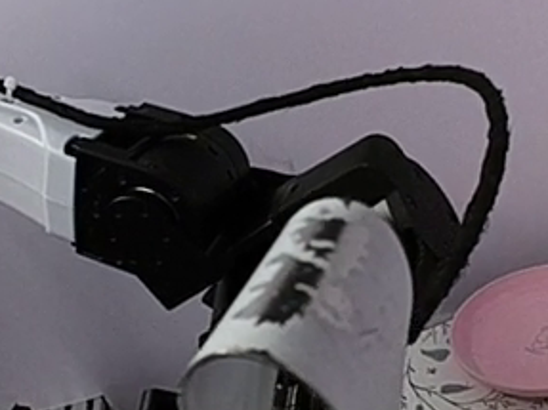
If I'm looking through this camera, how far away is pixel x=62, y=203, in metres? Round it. 0.29
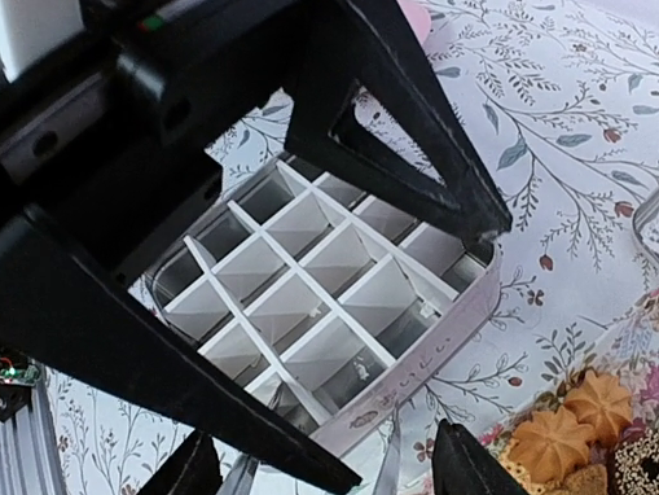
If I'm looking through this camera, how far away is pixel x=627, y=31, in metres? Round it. 0.35
